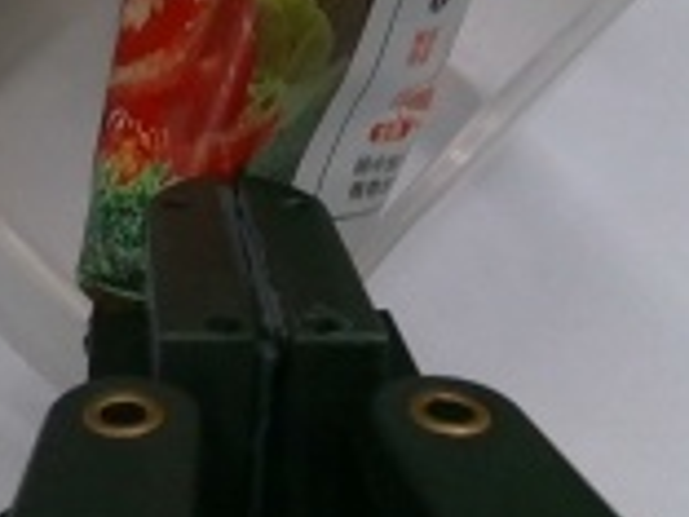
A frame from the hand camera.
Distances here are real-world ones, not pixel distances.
d(the spot at (461,461), the spot at (435,338))	4.9 inches
depth to the spot at (642,483)	7.5 inches
distance to the spot at (435,338) minus distance to the spot at (55,470)	5.2 inches
